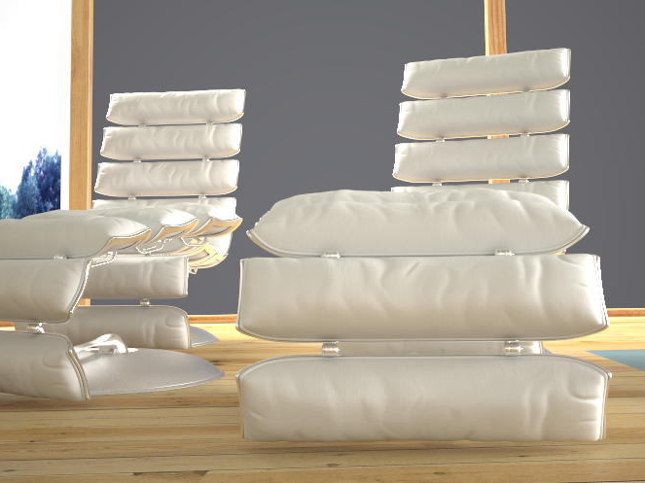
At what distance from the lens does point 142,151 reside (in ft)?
11.2

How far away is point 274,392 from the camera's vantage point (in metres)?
1.32

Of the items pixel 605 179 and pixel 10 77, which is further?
pixel 10 77

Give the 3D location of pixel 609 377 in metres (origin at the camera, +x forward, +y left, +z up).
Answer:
(1.30, -0.43, -0.20)

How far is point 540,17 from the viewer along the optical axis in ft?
12.9

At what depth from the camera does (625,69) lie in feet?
12.9

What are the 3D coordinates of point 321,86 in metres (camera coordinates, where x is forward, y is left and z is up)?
(3.87, 0.00, 0.71)

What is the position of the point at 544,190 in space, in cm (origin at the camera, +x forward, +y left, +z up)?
(260, -67, 15)

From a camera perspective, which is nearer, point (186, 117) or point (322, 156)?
point (186, 117)

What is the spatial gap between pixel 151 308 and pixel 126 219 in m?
0.82

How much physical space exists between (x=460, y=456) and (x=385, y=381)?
158 mm

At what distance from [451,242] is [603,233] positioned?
8.90 ft

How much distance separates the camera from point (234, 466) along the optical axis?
127 cm

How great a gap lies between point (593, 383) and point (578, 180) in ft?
9.11

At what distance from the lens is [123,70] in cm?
384

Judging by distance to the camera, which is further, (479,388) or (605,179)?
(605,179)

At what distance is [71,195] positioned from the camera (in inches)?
150

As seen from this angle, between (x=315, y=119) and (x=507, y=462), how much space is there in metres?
2.75

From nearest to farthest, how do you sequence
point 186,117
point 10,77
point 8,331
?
point 8,331 → point 186,117 → point 10,77

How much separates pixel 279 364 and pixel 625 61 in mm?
3138

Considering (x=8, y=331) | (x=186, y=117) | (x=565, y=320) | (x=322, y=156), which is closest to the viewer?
(x=565, y=320)

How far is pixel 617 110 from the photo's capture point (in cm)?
393

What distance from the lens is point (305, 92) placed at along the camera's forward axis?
3869mm
